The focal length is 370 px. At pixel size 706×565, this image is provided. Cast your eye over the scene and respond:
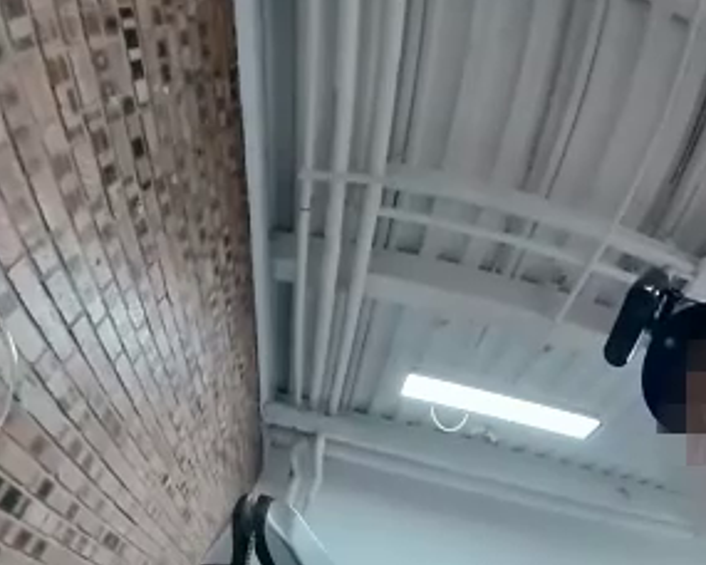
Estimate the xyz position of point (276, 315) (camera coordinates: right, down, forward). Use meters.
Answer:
(-0.530, 0.221, 2.597)

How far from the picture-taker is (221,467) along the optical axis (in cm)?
179.7

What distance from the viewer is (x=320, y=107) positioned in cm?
155.9

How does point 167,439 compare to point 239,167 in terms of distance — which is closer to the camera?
point 167,439

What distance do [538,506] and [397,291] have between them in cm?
238.1

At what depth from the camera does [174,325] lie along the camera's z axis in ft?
3.612

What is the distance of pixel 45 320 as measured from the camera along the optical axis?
1.854 feet

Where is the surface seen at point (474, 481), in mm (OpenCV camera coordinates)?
(1088, 1578, 2843)

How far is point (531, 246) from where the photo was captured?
5.976 ft

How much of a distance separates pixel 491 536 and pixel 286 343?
7.901 ft

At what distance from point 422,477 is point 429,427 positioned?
0.419m

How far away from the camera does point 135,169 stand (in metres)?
0.813

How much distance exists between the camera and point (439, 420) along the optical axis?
119.03 inches

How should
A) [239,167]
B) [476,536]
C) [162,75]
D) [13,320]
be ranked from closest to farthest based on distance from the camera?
[13,320]
[162,75]
[239,167]
[476,536]

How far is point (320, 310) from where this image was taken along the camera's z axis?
6.886ft

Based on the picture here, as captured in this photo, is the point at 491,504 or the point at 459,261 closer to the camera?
the point at 459,261

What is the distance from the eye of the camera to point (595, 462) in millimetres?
2955

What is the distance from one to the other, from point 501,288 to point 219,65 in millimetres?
1790

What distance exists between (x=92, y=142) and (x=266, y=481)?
300.2cm

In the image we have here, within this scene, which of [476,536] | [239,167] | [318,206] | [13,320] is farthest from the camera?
[476,536]

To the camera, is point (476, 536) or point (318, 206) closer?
point (318, 206)

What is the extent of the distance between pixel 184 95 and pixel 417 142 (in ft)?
4.130

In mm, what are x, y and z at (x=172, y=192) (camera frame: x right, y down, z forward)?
(-486, -276, 998)
